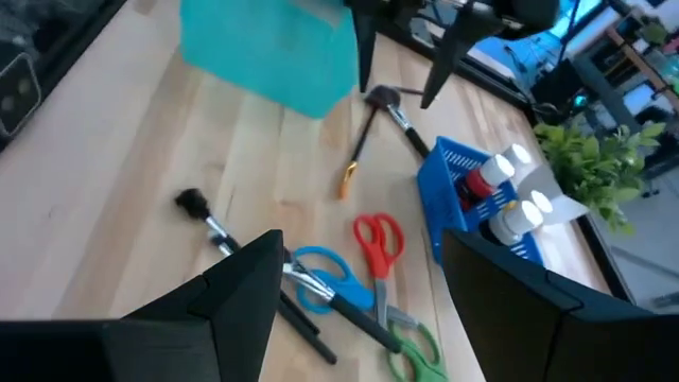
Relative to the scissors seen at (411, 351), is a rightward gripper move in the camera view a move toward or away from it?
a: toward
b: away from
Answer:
a
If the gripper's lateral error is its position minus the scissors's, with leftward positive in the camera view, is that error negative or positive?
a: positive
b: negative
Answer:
a
